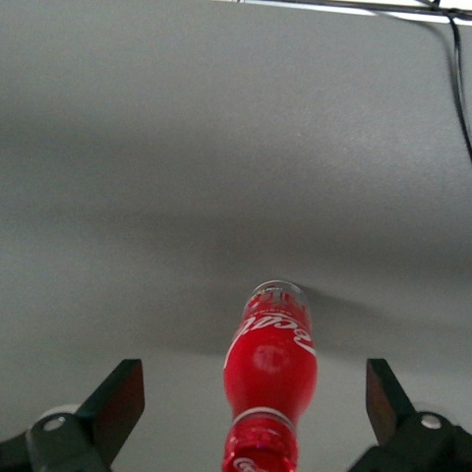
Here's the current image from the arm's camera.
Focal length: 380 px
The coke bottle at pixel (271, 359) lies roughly 2.7 cm from the fingertips.
